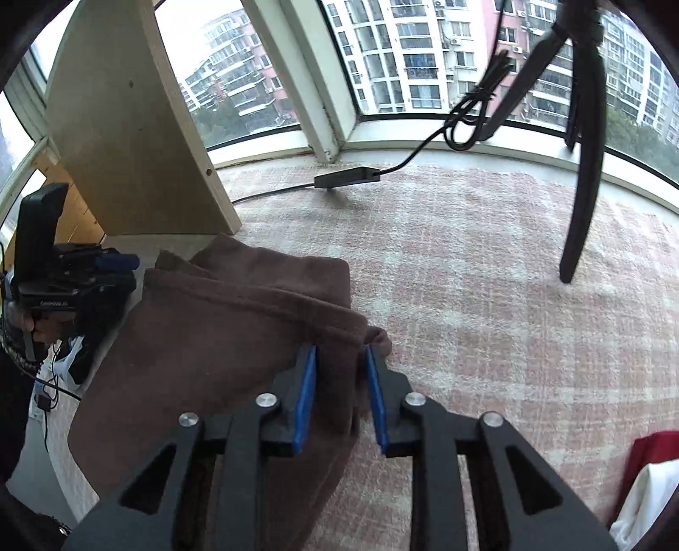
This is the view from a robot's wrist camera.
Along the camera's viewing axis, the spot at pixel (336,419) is 12 cm out.
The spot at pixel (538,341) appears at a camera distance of 12 cm.
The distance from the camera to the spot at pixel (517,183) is 18 cm.
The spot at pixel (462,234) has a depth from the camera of 18 cm.
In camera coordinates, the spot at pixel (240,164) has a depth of 33 cm.
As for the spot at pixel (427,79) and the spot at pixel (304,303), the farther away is the spot at pixel (427,79).
